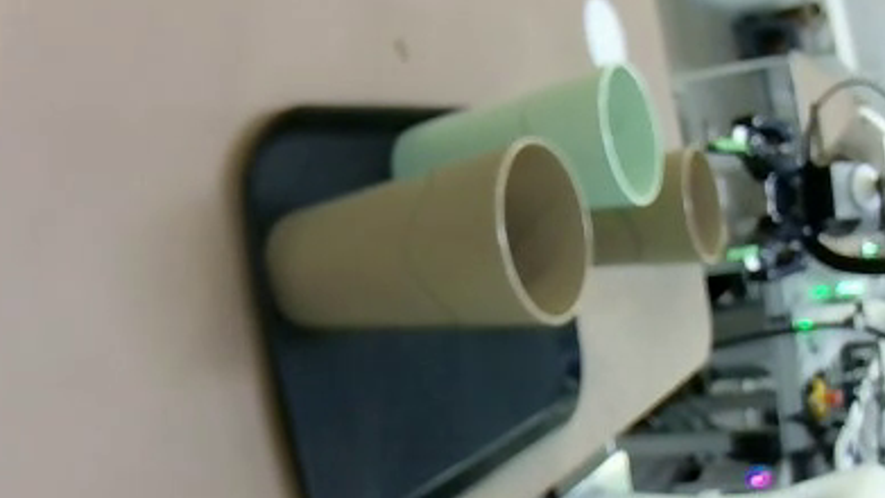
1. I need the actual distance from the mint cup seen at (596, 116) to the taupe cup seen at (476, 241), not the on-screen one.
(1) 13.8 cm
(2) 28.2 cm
(1)
